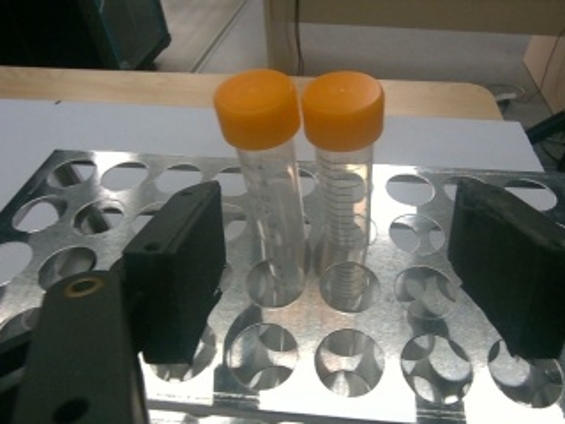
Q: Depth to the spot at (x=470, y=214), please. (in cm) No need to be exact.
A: 9 cm
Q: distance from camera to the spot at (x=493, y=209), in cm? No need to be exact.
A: 8 cm
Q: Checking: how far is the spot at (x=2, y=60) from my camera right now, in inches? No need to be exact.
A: 49 in
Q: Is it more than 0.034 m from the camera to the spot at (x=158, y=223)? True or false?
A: true
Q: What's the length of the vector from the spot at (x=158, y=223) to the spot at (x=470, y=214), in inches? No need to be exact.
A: 3 in
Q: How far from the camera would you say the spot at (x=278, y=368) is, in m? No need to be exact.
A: 0.10 m
